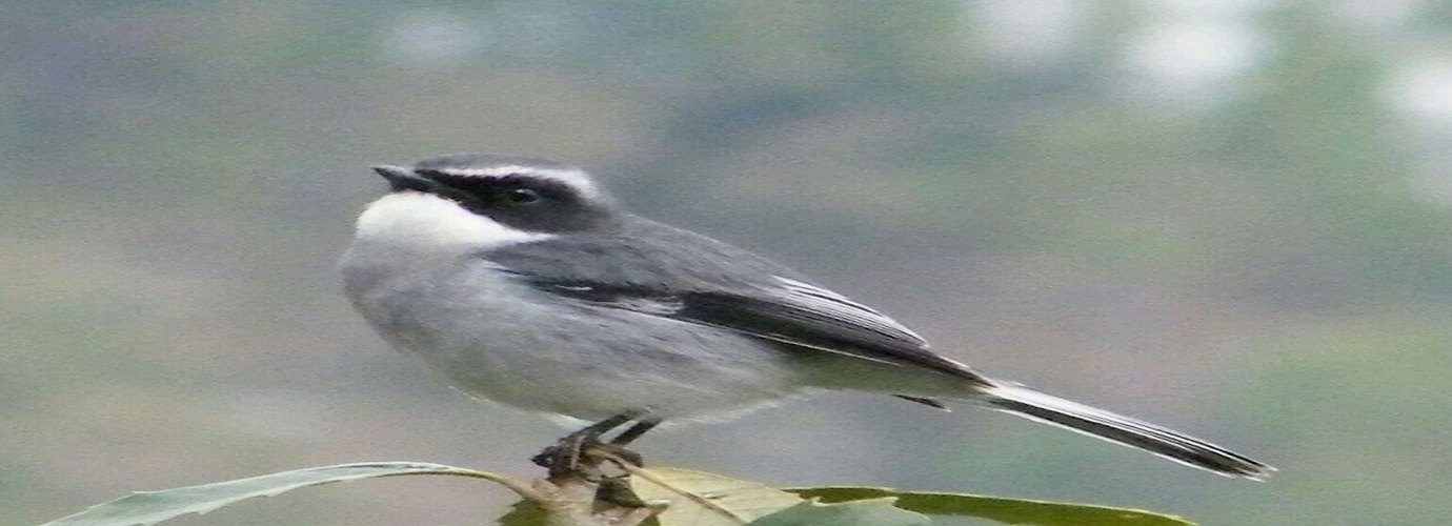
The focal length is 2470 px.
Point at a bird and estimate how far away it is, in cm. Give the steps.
Location: (644, 315)
Endpoints: (354, 241), (1268, 467)
Apparent span = √((1268 - 354)² + (467 - 241)²) = 942 px
Actual span ≈ 14.3 cm
Distance from the camera = focal length · actual span / apparent span = 2470 · 14.3 / 942 = 37.5 cm
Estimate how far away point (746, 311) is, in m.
0.378
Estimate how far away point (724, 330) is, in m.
0.380
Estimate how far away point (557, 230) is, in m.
0.390
